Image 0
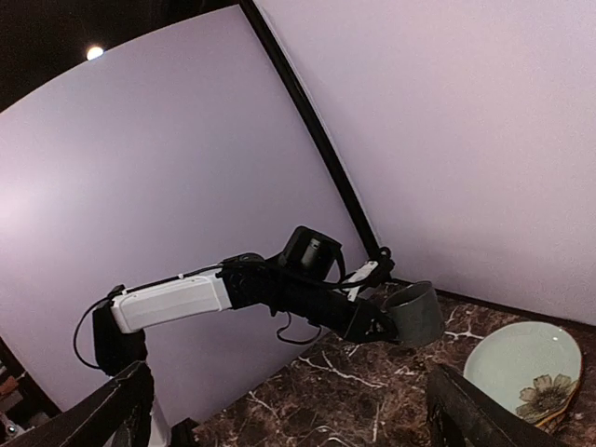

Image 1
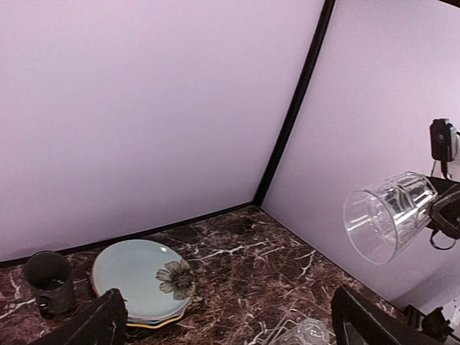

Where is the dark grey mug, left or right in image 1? Left
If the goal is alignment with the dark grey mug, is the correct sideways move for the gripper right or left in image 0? Right
